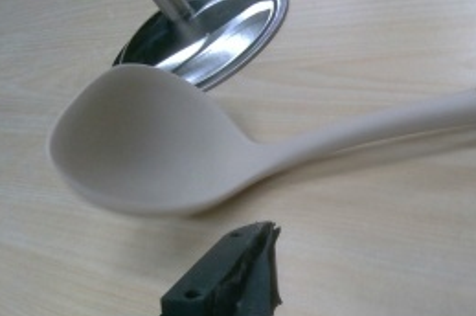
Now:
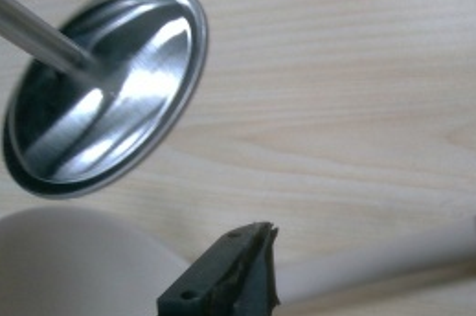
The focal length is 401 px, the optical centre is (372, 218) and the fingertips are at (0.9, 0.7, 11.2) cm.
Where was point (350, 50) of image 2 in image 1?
[397, 14]
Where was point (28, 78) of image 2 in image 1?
[146, 25]
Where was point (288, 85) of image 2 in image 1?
[345, 36]
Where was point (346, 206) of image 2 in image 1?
[377, 108]
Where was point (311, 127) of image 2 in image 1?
[359, 60]
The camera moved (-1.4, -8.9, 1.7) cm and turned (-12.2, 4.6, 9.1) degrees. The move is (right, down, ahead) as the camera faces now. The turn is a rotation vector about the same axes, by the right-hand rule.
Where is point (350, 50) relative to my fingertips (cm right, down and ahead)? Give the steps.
Match in image 1: (397, 14)
Lens distortion: small
With the camera's turn undone = (397, 14) rotated by (12.2, -4.6, -9.1) degrees = (321, -108)
Disparity in y = -108 - 50 = -158 px
Pixels from centre = -108 - 218 = -326 px
Depth = (focal length * move down - pixels from centre * move ahead) / disparity = (401 * (-8.9) - (-326) * 1.7) / (-158) = (-3568.9 - (-554.2)) / (-158) = -3014.7 / (-158) = 19.1 cm
Right of the camera = (x - centre x) * depth / focal length = (350 - 372) * 19.1 / 401 = -1.0 cm
Down from the camera = (y - centre y) * depth / focal length = (50 - 218) * 19.1 / 401 = -8.0 cm
From the fingertips = (right, down, depth) - fingertips = (-1.0, -8.0, 19.1) - (0.9, 0.7, 11.2) = (-1.9, -8.7, 7.9) cm
Between the fingers? no
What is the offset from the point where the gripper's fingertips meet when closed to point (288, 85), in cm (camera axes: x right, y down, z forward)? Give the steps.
Match in image 1: (345, 36)
Lens distortion: small
With the camera's turn undone = (345, 36) rotated by (12.2, -4.6, -9.1) degrees = (266, -72)
Disparity in y = -72 - 85 = -157 px
Pixels from centre = -72 - 218 = -290 px
Depth = (focal length * move down - pixels from centre * move ahead) / disparity = (401 * (-8.9) - (-290) * 1.7) / (-157) = (-3568.9 - (-493)) / (-157) = -3075.9 / (-157) = 19.6 cm
Right of the camera = (x - centre x) * depth / focal length = (288 - 372) * 19.6 / 401 = -4.1 cm
Down from the camera = (y - centre y) * depth / focal length = (85 - 218) * 19.6 / 401 = -6.5 cm
From the fingertips = (right, down, depth) - fingertips = (-4.1, -6.5, 19.6) - (0.9, 0.7, 11.2) = (-5.0, -7.2, 8.4) cm
Between the fingers? no
